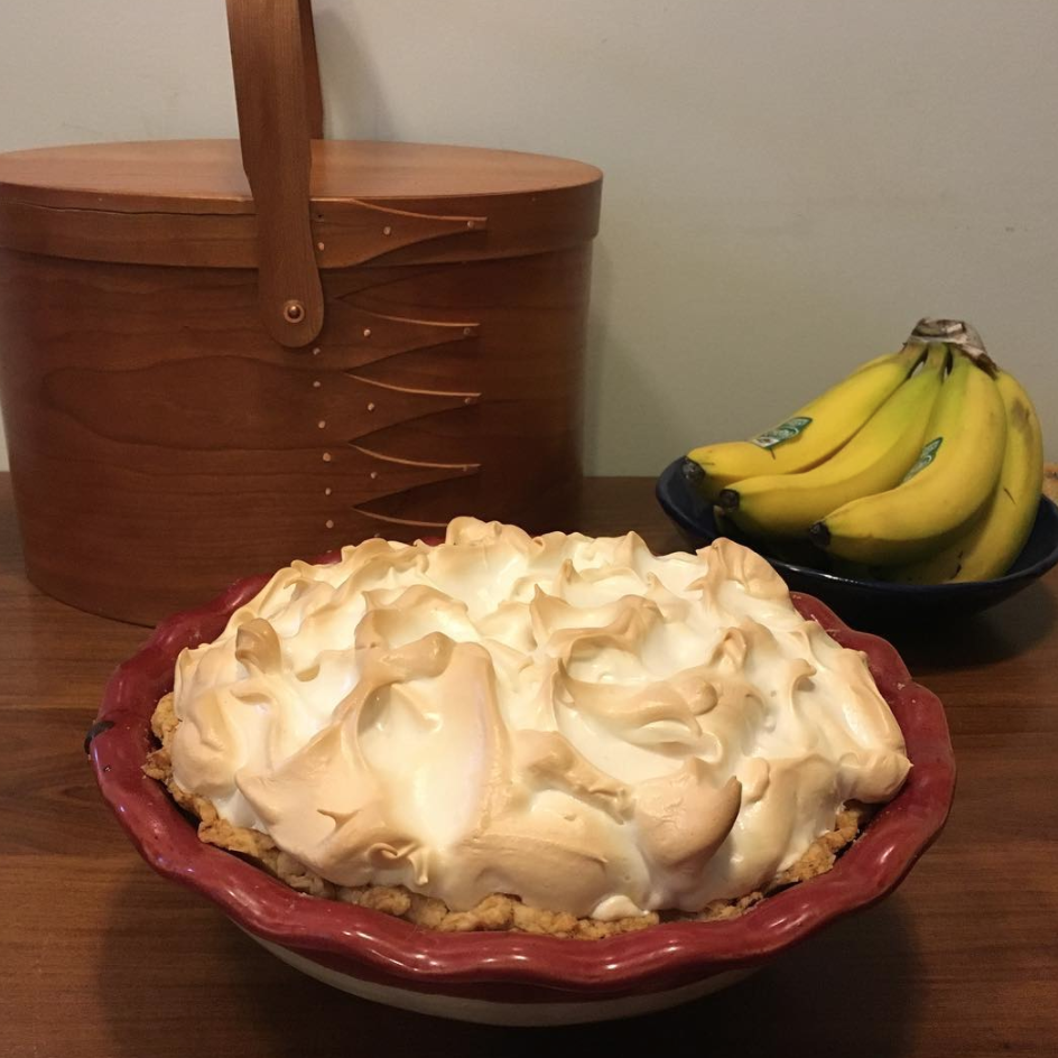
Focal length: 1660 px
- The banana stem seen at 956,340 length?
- About 4.8 cm
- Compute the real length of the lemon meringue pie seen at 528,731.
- About 24.4 cm
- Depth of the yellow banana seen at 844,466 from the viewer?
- About 82.4 cm
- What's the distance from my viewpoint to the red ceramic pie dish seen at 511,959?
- About 49.0 cm
